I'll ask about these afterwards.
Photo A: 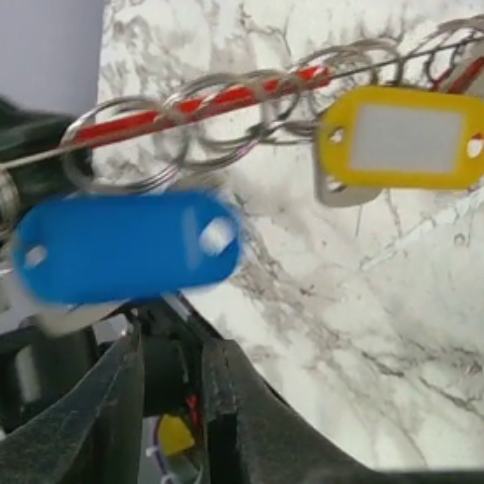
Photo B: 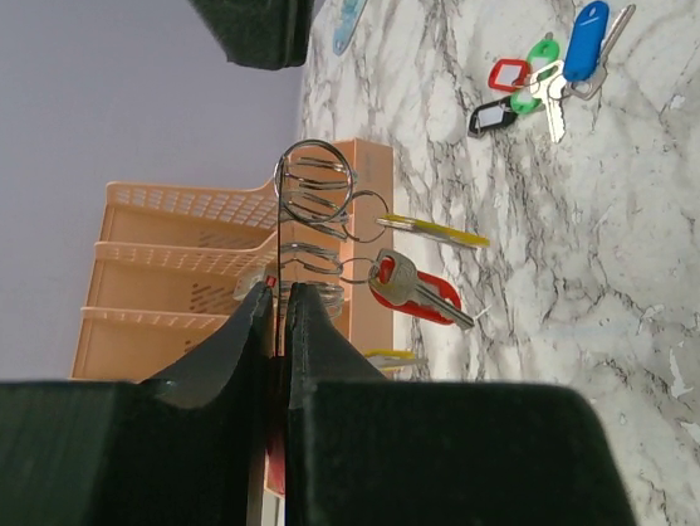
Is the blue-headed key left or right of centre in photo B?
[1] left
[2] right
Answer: 2
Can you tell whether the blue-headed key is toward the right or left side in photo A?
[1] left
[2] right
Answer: 1
